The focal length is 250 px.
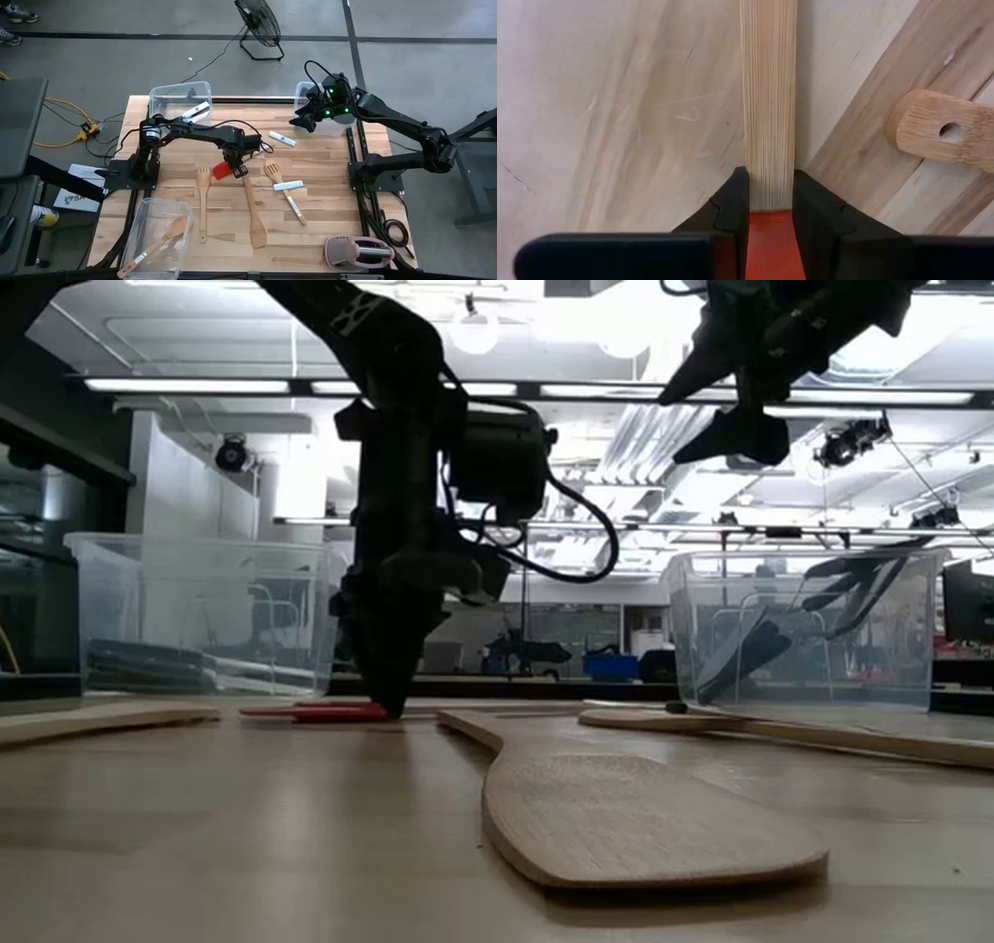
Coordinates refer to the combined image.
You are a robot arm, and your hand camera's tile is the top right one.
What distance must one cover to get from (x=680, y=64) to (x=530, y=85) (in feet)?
0.151

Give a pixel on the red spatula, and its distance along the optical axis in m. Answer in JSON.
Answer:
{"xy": [769, 241], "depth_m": 0.098}

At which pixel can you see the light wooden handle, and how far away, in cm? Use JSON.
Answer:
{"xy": [769, 101], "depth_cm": 8.0}

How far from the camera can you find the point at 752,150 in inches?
3.41

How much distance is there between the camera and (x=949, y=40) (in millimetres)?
75

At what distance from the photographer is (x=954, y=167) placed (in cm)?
9.5

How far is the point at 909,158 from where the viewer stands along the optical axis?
0.301 feet

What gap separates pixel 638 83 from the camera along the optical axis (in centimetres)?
7.7

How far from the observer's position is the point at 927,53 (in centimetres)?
7.6

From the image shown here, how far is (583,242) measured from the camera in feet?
0.115

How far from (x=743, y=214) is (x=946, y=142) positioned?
76 mm

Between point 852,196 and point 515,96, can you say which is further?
point 852,196

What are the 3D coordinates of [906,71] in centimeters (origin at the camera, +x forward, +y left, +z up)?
(7.8, -5.0, 2.2)

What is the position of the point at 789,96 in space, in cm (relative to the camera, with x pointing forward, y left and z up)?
(7.9, -1.3, 1.4)

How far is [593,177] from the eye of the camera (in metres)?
0.090

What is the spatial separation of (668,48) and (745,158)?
43mm

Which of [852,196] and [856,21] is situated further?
[852,196]

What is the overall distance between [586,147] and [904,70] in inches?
4.21
